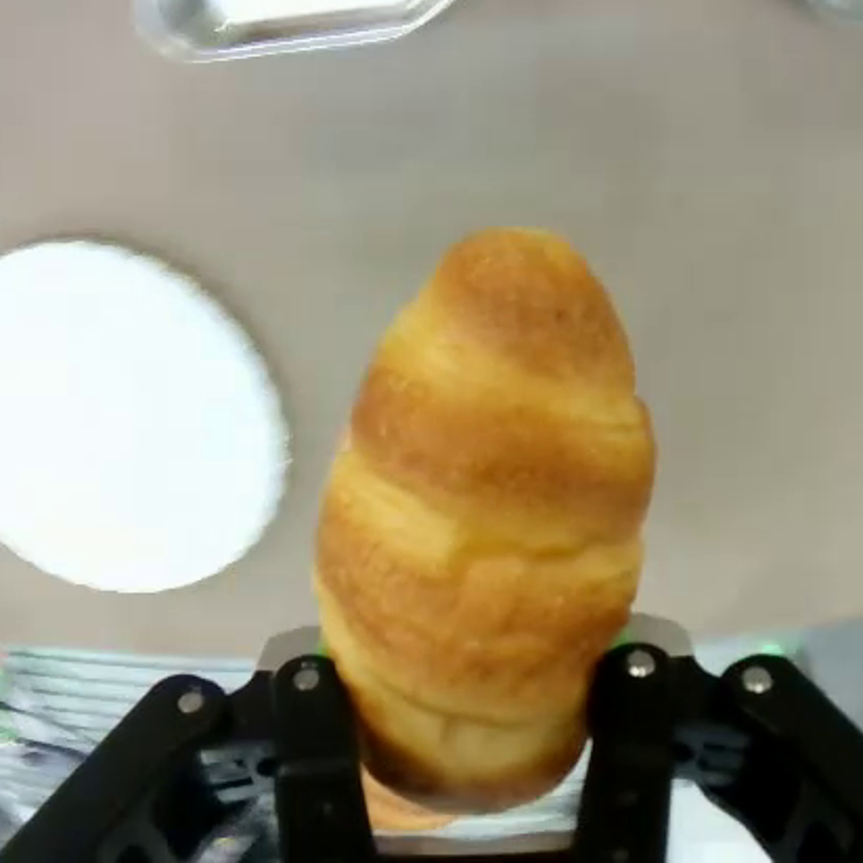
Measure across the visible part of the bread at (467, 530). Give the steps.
Real size ≈ 4.6 cm
Edge pixels: (320, 508), (641, 556)
Size in the image = √((641 − 320)² + (556 − 508)²) = 325 px
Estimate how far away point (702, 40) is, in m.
0.312
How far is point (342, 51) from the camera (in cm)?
31.9
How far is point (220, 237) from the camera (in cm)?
35.8
